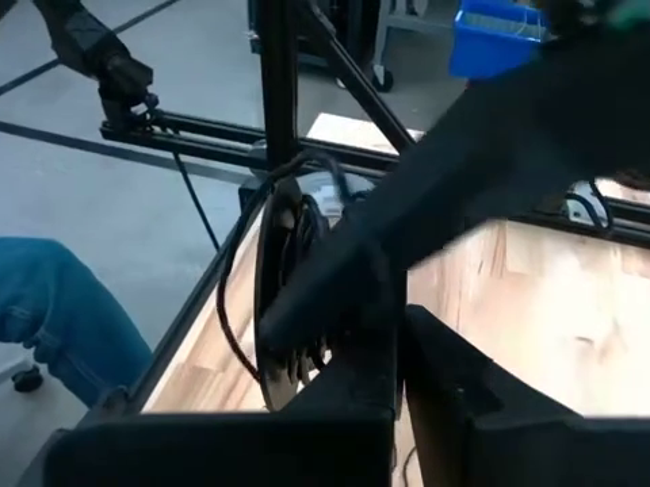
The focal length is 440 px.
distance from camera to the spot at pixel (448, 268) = 0.5 m
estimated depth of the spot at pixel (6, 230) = 1.6 m
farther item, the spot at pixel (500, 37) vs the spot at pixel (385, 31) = the spot at pixel (385, 31)
